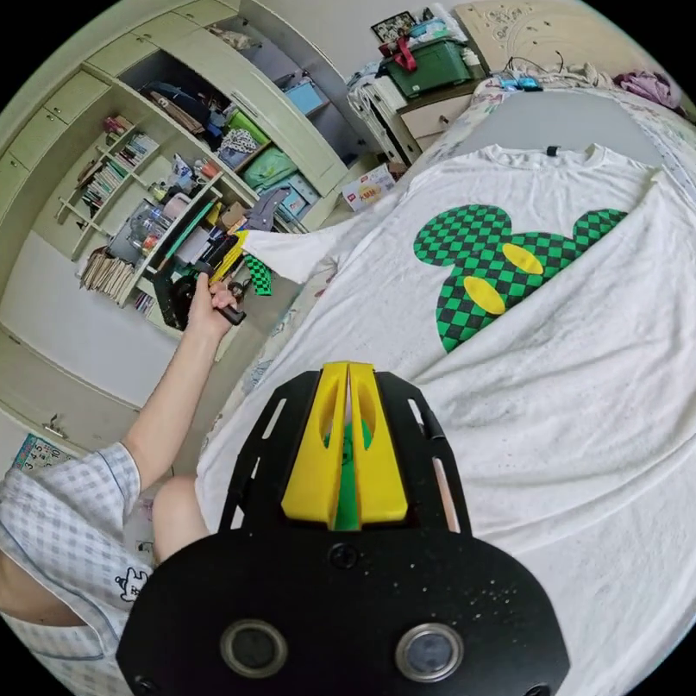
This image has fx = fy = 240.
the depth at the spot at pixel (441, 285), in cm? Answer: 27.1 cm
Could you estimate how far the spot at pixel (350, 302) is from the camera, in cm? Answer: 35.4 cm
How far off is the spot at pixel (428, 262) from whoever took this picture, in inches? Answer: 12.0 in
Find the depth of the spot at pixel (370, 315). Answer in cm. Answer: 31.5 cm
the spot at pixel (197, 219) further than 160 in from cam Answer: nope
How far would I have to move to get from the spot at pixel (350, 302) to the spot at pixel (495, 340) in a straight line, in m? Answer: 0.212 m
